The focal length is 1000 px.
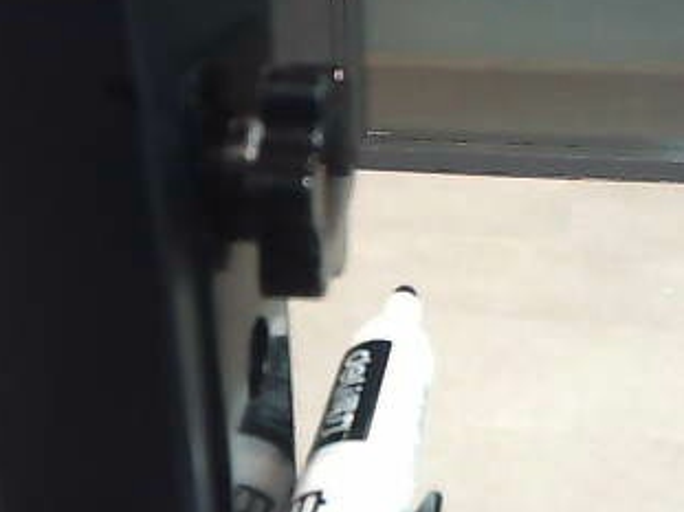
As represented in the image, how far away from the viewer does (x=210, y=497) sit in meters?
0.104

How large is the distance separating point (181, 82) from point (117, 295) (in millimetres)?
20

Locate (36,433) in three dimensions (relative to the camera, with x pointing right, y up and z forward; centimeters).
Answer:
(-2.9, -1.7, 9.8)

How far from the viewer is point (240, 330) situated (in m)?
0.107

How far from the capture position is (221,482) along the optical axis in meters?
0.105

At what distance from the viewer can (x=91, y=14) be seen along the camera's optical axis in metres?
0.077

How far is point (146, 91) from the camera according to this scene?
0.080 m

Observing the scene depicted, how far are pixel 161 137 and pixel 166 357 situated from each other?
0.021 metres

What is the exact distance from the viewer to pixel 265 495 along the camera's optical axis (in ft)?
0.401

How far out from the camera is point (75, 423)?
0.097 m

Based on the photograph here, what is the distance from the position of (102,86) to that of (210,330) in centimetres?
2.7

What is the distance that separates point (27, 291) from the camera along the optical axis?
0.090 metres

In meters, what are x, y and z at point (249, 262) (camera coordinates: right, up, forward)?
(-0.010, -0.001, 0.106)

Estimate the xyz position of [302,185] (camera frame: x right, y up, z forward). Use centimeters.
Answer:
(-0.4, 0.6, 9.2)

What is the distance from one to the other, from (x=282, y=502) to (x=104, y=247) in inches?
2.24

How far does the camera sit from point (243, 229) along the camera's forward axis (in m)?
0.094

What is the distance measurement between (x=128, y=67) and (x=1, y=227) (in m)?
0.020
